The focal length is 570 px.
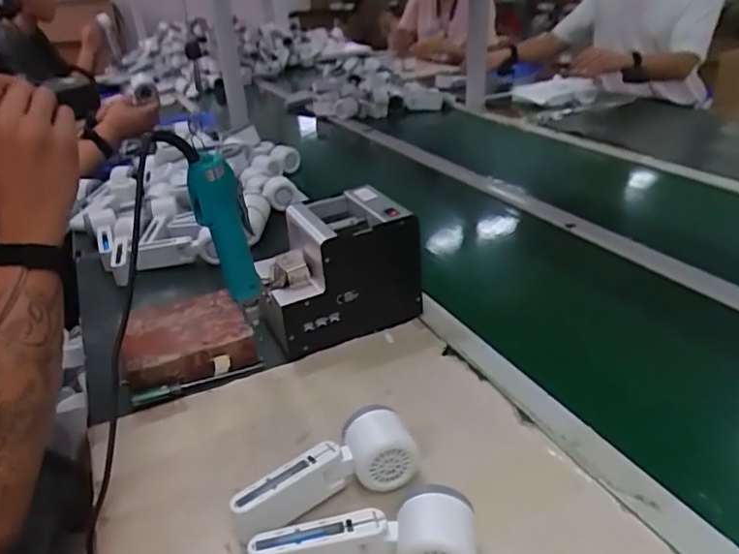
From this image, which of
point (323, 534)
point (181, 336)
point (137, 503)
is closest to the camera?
point (323, 534)

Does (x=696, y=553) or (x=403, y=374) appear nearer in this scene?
(x=696, y=553)

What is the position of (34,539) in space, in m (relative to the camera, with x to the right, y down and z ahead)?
(-0.374, 0.294, 0.617)

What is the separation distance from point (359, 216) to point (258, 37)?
1.34 metres

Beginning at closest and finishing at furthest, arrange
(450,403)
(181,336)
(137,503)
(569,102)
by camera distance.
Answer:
(137,503) → (450,403) → (181,336) → (569,102)

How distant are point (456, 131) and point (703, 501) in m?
1.27

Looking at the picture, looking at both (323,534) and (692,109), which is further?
(692,109)

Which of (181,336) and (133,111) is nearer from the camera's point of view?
(181,336)

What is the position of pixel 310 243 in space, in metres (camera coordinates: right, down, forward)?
(-0.072, -0.040, 0.690)

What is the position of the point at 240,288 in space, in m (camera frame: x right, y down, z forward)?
(-0.135, 0.012, 0.592)

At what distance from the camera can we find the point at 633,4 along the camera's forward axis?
159.4 centimetres

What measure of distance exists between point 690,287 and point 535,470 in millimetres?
407

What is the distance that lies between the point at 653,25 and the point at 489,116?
51.8cm

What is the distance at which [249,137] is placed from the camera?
1.13 metres

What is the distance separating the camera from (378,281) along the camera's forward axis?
0.66 metres

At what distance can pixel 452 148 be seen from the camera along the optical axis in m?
1.68

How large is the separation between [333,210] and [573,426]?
1.218 feet

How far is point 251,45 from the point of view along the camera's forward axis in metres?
1.81

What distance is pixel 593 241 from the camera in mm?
893

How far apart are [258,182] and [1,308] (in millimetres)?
623

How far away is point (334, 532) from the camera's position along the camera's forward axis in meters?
0.43

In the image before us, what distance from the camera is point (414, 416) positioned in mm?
596

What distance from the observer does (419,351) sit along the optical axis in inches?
26.28
